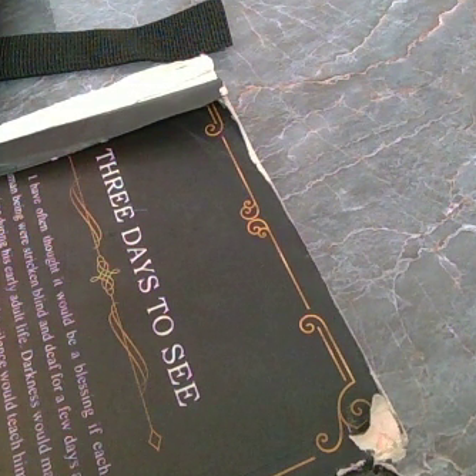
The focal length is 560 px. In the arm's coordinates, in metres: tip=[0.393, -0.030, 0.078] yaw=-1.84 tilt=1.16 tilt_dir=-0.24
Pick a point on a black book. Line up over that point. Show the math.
Black book: at (148, 337)
Spot straight below the gripper: (243, 451)
Offset right in the image ≈ -0.025 m
Offset up in the image ≈ 0.027 m
Image right, in the arm's axes = (cos(yaw), sin(yaw)) = (cos(-1.84), sin(-1.84)) = (-0.266, -0.964)
Image up, in the arm's axes = (-sin(yaw), cos(yaw)) = (0.964, -0.266)
Move = offset right × image right + offset up × image up = -0.025 × (-0.266, -0.964) + 0.027 × (0.964, -0.266) = (0.033, 0.017) m
New position = tip + move = (0.393, -0.030) + (0.033, 0.017) = (0.426, -0.013) m
Length of the move = √(0.033² + 0.017²) = 0.037 m
Lined up already (within 0.02 m)? 0.037 ≥ 0.02, so no
